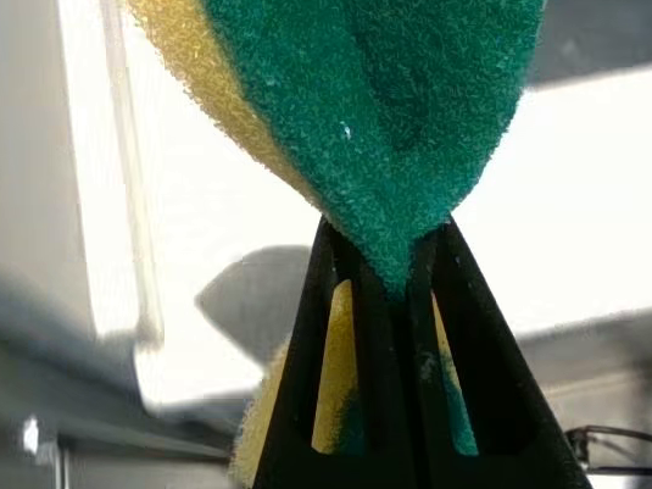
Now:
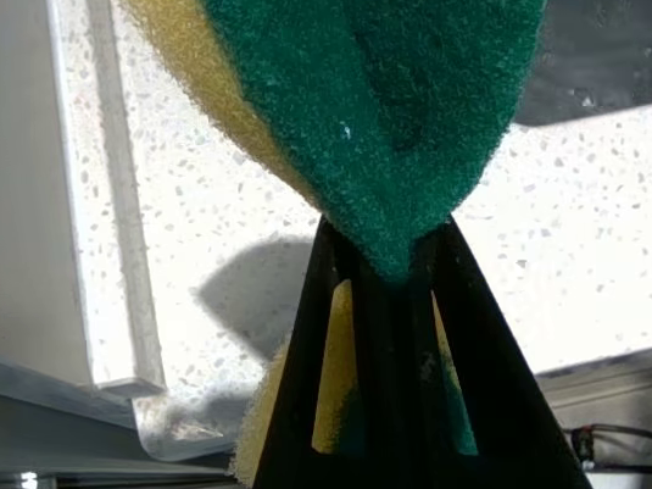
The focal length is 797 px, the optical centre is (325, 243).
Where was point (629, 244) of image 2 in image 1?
[627, 205]
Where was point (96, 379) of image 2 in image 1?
[101, 328]
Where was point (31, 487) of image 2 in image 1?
[34, 440]
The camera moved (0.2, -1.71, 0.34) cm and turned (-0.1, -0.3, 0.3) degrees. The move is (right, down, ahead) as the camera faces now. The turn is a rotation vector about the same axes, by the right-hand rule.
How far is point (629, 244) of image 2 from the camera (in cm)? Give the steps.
Match in image 1: (627, 205)
Lens distortion: small
Corrected for the turn = (627, 205) rotated by (0.1, 0.3, -0.3) degrees = (632, 202)
Shift in y = 202 - 244 = -42 px
Pixels from centre = 202 - 243 = -41 px
Depth = (focal length · move down - pixels from centre · move ahead) / shift = (797 · (-1.71) - (-41) · 0.34) / (-42) = (-1362.87 - (-13.94)) / (-42) = -1348.93 / (-42) = 32.1 cm
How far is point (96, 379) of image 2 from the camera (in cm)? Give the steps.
Match in image 1: (101, 328)
Lens distortion: small
Corrected for the turn = (101, 328) rotated by (0.1, 0.3, -0.3) degrees = (106, 328)
Shift in y = 328 - 379 = -51 px
Pixels from centre = 328 - 243 = 85 px
Depth = (focal length · move down - pixels from centre · move ahead) / shift = (797 · (-1.71) - 85 · 0.34) / (-51) = (-1362.87 - 28.9) / (-51) = -1391.77 / (-51) = 27.3 cm
